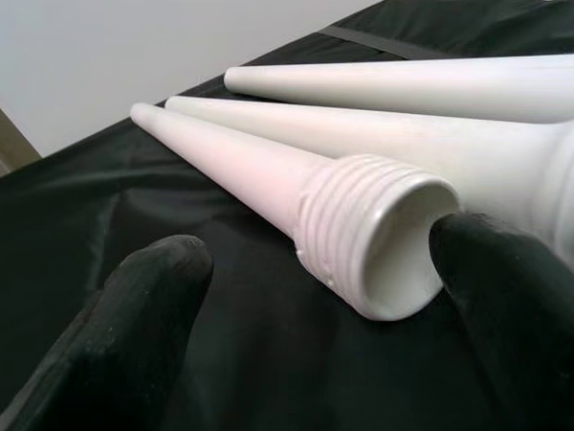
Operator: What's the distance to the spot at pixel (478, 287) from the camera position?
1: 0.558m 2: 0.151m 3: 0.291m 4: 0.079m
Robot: 4
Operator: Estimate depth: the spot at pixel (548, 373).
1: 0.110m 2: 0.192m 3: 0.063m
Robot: 3
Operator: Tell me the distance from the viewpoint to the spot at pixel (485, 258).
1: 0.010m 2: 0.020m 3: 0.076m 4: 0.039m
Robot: 3
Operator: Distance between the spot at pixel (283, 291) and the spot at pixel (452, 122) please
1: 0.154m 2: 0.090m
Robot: 2
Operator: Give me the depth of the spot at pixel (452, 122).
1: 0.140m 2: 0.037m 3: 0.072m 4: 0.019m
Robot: 1
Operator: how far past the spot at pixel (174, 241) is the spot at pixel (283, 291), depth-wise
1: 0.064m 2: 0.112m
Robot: 1
